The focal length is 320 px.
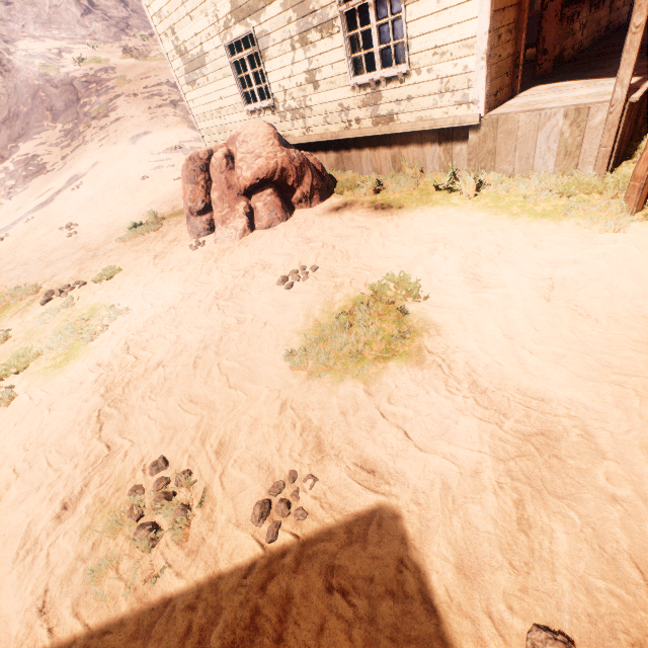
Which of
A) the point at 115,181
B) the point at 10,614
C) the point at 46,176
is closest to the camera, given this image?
the point at 10,614

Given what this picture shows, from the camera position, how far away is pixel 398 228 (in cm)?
527

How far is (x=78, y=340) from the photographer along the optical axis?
5.06 metres

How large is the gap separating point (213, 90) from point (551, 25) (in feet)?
28.2

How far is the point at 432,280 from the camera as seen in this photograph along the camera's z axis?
3967mm

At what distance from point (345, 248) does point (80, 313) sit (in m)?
4.92

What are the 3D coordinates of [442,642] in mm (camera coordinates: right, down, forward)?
(595, 1592, 1620)

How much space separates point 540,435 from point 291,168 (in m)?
6.31

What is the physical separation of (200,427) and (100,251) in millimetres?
7889

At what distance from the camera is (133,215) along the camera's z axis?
11.2 m

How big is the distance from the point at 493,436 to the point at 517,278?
2.04m

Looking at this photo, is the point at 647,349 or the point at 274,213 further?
the point at 274,213

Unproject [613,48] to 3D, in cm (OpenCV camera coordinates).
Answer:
(640, -610, 717)

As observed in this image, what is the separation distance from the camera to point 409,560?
1894 mm

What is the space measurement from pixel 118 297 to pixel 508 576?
6646mm

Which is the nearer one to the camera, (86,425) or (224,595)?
(224,595)

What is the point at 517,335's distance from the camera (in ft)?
9.84

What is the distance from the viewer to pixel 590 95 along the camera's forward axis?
4.77 meters

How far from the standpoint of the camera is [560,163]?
5133 millimetres

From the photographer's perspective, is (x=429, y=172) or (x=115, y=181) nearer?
(x=429, y=172)

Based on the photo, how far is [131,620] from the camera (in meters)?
2.01

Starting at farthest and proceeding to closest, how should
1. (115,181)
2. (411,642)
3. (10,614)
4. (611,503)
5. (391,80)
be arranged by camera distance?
(115,181) > (391,80) > (10,614) > (611,503) > (411,642)

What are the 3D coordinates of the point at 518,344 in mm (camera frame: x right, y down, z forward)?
(1754, 187, 2916)
